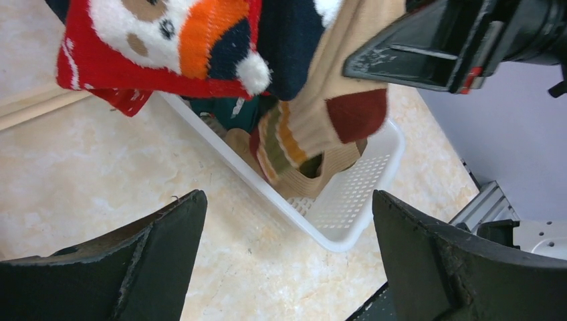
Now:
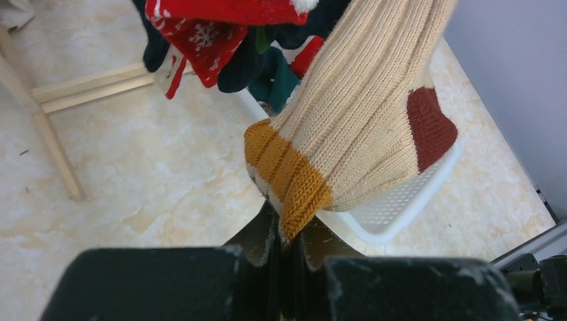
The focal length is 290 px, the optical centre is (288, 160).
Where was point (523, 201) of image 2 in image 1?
[454, 175]
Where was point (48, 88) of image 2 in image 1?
out of view
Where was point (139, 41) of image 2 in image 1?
[43, 52]
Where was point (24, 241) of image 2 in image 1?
out of view
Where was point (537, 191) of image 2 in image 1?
[464, 164]
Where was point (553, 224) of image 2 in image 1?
[477, 192]
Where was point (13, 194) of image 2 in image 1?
out of view
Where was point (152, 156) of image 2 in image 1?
[85, 191]
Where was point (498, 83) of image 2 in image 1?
hidden
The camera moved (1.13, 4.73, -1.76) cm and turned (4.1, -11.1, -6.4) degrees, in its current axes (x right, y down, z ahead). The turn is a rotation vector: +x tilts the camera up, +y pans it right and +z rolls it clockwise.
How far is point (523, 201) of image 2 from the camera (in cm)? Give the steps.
In image 1: (454, 175)
Lens distortion: small
Corrected for the turn = (454, 175) rotated by (-4.1, 11.1, 6.4) degrees = (537, 225)
Parallax in y = 225 - 201 = 24 px
Pixels from centre = 225 - 160 = 65 px
Depth = (focal length · move down - pixels from centre · move ahead) / parallax = (290 · 4.73 - 65 · (-1.76)) / 24 = (1371.7 - (-114.4)) / 24 = 1486.1 / 24 = 61.9 cm
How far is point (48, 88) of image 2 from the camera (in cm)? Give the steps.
In image 1: out of view, so can't triangulate
Estimated depth ≈ 36.0 cm
